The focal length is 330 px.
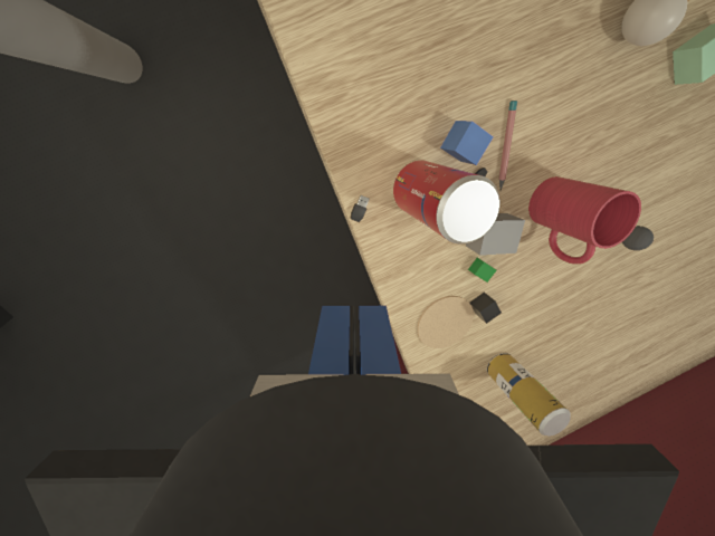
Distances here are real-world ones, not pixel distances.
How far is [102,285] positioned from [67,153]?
1.304 ft

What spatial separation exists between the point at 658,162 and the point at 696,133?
69 mm

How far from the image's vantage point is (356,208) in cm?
39.4

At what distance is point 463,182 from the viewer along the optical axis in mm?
291

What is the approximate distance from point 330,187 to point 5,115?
2.766ft

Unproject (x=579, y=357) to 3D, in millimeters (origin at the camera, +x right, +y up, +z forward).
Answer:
(441, -179, 650)

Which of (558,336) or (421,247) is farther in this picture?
(558,336)

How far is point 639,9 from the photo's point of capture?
36.0 cm

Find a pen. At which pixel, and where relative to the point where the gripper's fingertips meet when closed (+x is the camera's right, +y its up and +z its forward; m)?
(507, 142), offset (0.189, 0.175, 0.297)

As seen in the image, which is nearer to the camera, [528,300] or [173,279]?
[528,300]

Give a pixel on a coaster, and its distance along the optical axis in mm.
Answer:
(445, 322), 512 mm

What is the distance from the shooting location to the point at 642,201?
20.55 inches

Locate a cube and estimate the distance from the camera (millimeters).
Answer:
(466, 142), 367 millimeters

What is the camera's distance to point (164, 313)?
44.40 inches

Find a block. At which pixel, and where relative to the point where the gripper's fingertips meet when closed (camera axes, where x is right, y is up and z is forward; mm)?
(499, 237), offset (190, 58, 320)

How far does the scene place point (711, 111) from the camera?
0.483 m

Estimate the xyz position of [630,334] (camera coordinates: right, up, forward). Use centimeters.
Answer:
(55.4, -13.5, 66.3)

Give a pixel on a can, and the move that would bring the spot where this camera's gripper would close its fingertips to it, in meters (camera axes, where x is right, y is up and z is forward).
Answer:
(447,200), offset (0.082, 0.078, 0.180)

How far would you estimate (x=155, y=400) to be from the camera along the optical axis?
1.259 metres

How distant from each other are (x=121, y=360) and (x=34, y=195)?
1.924 ft

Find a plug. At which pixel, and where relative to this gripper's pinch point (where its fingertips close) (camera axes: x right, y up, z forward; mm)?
[359, 209], offset (3, 88, 282)

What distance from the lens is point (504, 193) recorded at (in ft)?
1.472

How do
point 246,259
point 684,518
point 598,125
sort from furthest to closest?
point 246,259, point 684,518, point 598,125
